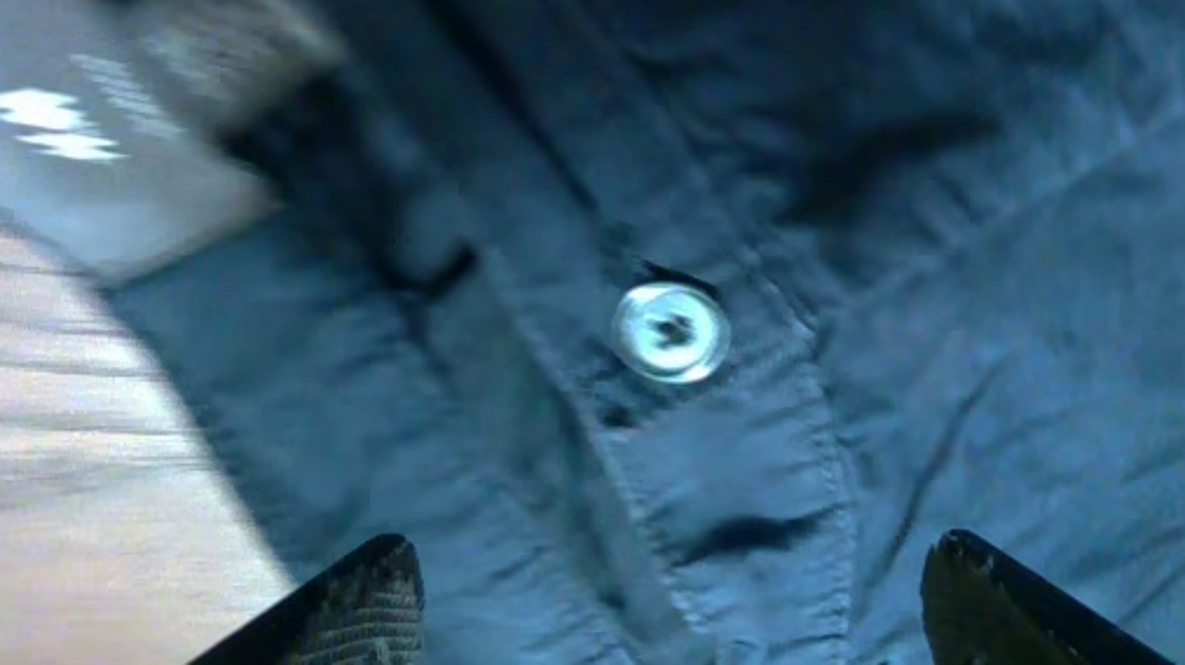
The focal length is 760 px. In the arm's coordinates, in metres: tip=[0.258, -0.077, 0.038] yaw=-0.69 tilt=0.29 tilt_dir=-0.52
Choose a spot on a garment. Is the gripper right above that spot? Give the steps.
Garment: at (989, 118)
Where the gripper would land: (595, 385)
Error right in the picture: about 0.075 m
Error up in the picture: about 0.045 m
Picture right, in the arm's axes = (cos(yaw), sin(yaw)) = (cos(-0.69), sin(-0.69)) = (0.771, -0.637)
Picture up, in the arm's axes = (-sin(yaw), cos(yaw)) = (0.637, 0.771)
Move = error right * picture right + error up * picture up = 0.075 * (0.771, -0.637) + 0.045 * (0.637, 0.771) = (0.086, -0.013) m
New position = tip + move = (0.258, -0.077) + (0.086, -0.013) = (0.344, -0.090) m
Distance to move = sqrt(0.086^2 + (-0.013)^2) = 0.087 m
Lined up (within 0.02 m)? 0.087 >= 0.02, so no
